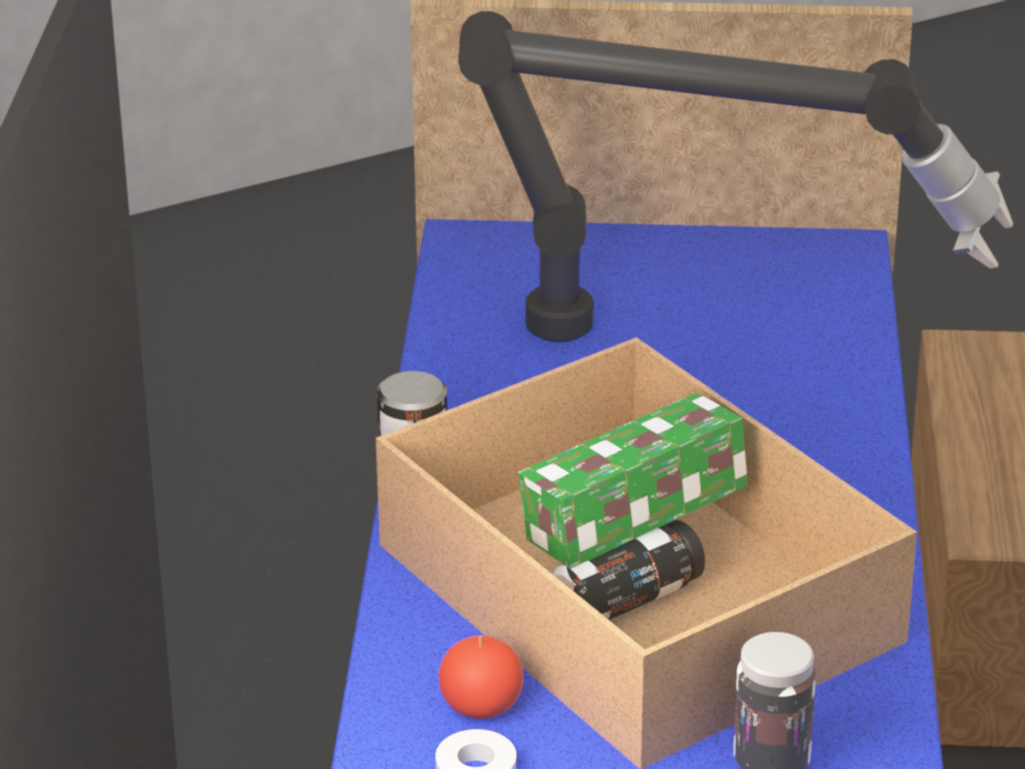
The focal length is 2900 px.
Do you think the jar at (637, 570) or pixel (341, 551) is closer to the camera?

The jar at (637, 570)

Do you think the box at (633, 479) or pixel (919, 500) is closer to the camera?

The box at (633, 479)

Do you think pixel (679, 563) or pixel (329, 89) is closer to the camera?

Pixel (679, 563)

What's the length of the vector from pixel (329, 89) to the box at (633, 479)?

Approximately 2.8 metres

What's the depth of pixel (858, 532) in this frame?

Approximately 2.6 metres

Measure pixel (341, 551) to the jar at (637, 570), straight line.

Approximately 1.8 metres

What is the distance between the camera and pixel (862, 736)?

Approximately 2.5 metres

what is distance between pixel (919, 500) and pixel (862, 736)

Approximately 1.8 metres

